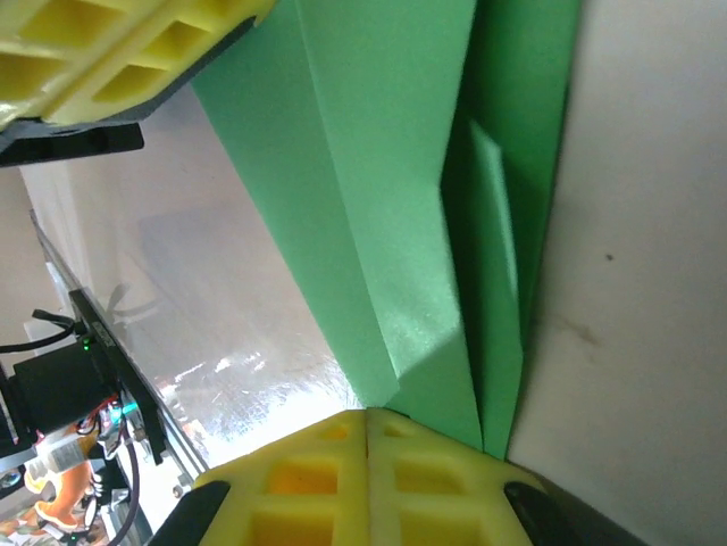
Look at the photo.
Determine whether the point at (657, 69) or the point at (317, 172) is closer to the camera. -> the point at (657, 69)
Looking at this photo, what's the depth of the point at (152, 190), in inches? -> ~6.4 in
I want to know how far the point at (149, 452) is from the camera. In inches, please. -> ~13.6 in
i need the depth for the point at (301, 241)
In inches, please. -> ~3.7 in
